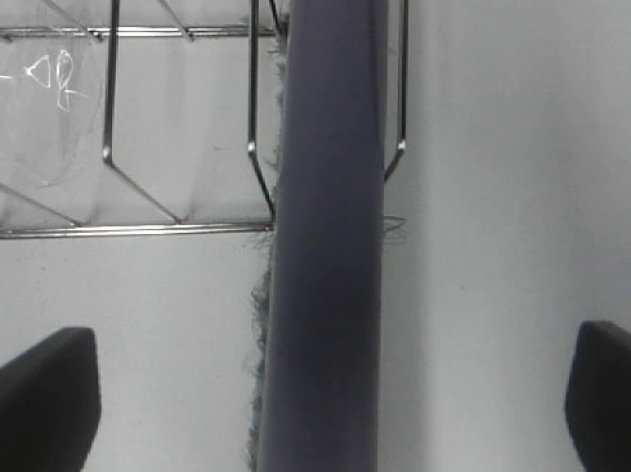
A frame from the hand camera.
relative position of the brush handle at (x=326, y=239) wrt fingertips in gripper coords 1 mm left, 3 mm up, 53 mm forward.
